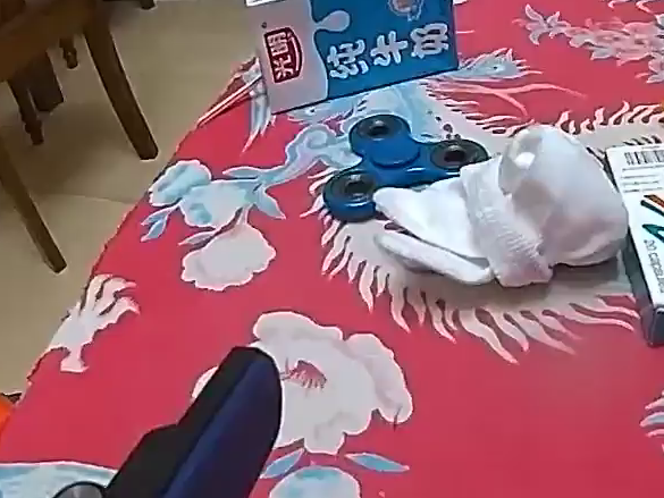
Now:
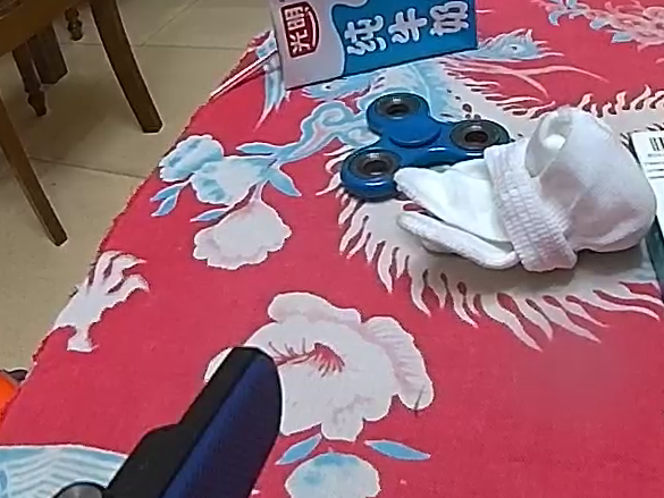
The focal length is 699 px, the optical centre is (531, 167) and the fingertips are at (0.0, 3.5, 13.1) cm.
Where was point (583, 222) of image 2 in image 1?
[556, 237]
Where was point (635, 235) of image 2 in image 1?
[608, 248]
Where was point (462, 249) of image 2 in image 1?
[439, 266]
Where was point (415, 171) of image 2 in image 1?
[395, 191]
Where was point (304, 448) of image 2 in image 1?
[288, 462]
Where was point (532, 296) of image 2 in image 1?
[510, 311]
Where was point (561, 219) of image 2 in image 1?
[534, 235]
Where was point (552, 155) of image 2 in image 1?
[522, 172]
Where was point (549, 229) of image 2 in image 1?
[523, 245]
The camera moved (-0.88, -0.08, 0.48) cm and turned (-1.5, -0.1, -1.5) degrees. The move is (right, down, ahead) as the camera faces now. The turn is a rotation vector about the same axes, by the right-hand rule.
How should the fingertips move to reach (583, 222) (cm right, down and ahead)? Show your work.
In image 1: (556, 237)
Lens distortion: small
Without the rotation = (556, 237) rotated by (1.5, 0.1, 1.5) degrees = (556, 219)
Shift in x = 556 − 583 = -27 px
Pixels from centre = 556 − 531 = 25 px
Depth = (focal length × move right − pixels from centre × move ahead) ÷ shift = (699 × (-0.88) − 25 × 0.48) ÷ (-27) = (-615.12 − 12) ÷ (-27) = -627.12 ÷ (-27) = 23.2 cm
Right of the camera = (x − centre x) × depth ÷ focal length = (583 − 531) × 23.2 ÷ 699 = 1.7 cm
Down from the camera = (y − centre y) × depth ÷ focal length = (222 − 167) × 23.2 ÷ 699 = 1.8 cm
From the fingertips = (right, down, depth) − fingertips = (1.7, 1.8, 23.2) − (0.0, 3.5, 13.1) = (1.7, -1.7, 10.1) cm
If I closed now, would that point be between the fingertips? no
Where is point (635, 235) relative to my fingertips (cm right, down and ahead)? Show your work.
In image 1: (608, 248)
Lens distortion: small
Without the rotation = (608, 248) rotated by (1.5, 0.1, 1.5) degrees = (607, 232)
Shift in x = 607 − 635 = -28 px
Pixels from centre = 607 − 531 = 76 px
Depth = (focal length × move right − pixels from centre × move ahead) ÷ shift = (699 × (-0.88) − 76 × 0.48) ÷ (-28) = (-615.12 − 36.48) ÷ (-28) = -651.6 ÷ (-28) = 23.3 cm
Right of the camera = (x − centre x) × depth ÷ focal length = (635 − 531) × 23.3 ÷ 699 = 3.5 cm
Down from the camera = (y − centre y) × depth ÷ focal length = (235 − 167) × 23.3 ÷ 699 = 2.3 cm
From the fingertips = (right, down, depth) − fingertips = (3.5, 2.3, 23.3) − (0.0, 3.5, 13.1) = (3.5, -1.2, 10.2) cm
If I closed now, would that point be between the fingertips? no
